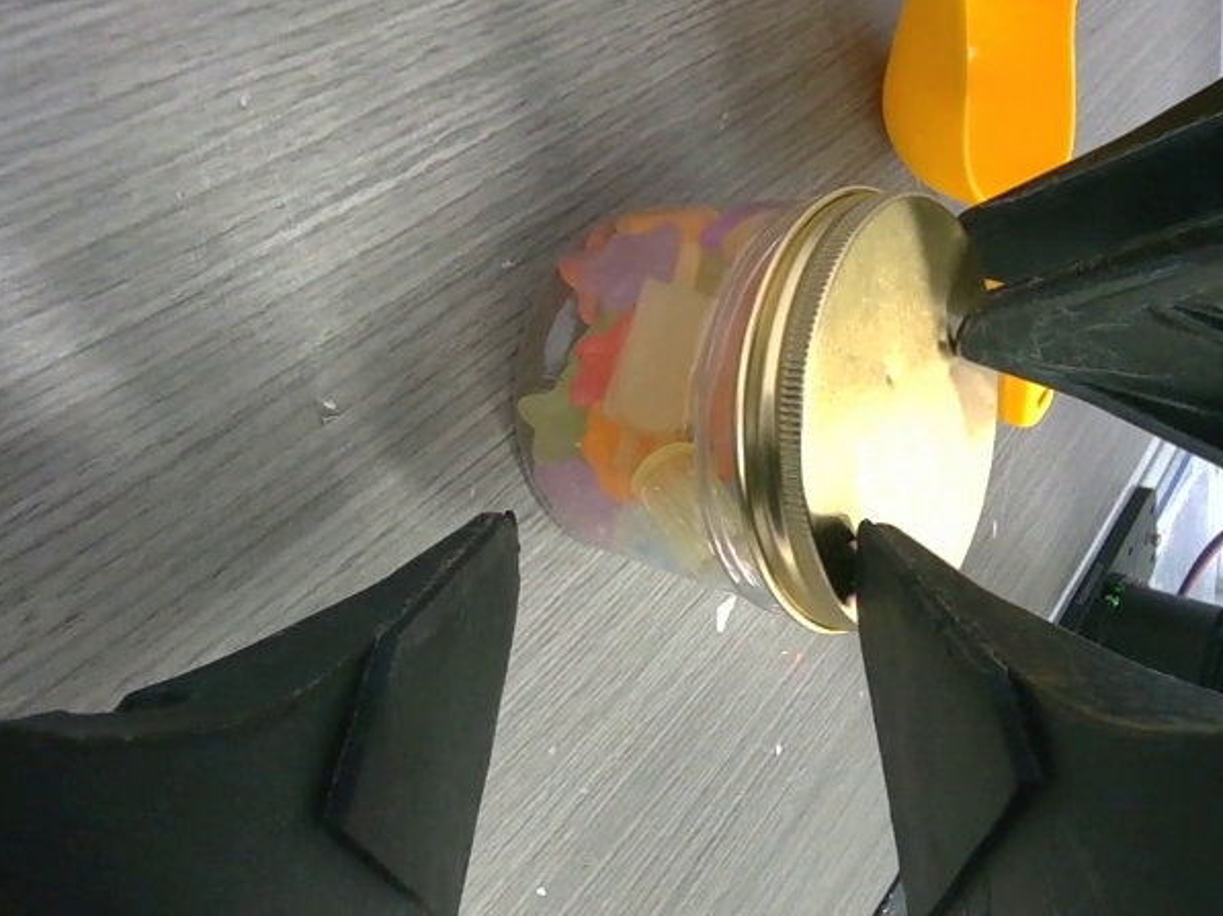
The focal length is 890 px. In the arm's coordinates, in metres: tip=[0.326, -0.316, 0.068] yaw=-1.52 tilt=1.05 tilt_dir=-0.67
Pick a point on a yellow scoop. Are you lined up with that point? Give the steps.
Yellow scoop: at (943, 66)
Where the gripper would land, going straight down: (683, 535)
Error right in the picture ~ 0.108 m
Error up in the picture ~ 0.096 m
Picture right, in the arm's axes = (cos(yaw), sin(yaw)) = (cos(-1.52), sin(-1.52)) = (0.051, -0.999)
Picture up, in the arm's axes = (-sin(yaw), cos(yaw)) = (0.999, 0.051)
Move = error right * picture right + error up * picture up = 0.108 * (0.051, -0.999) + 0.096 * (0.999, 0.051) = (0.101, -0.103) m
Target = tip + move = (0.326, -0.316) + (0.101, -0.103) = (0.427, -0.419) m
Length of the move = sqrt(0.101**2 + (-0.103)**2) = 0.144 m
Lined up (within 0.02 m)? 0.144 >= 0.02, so no
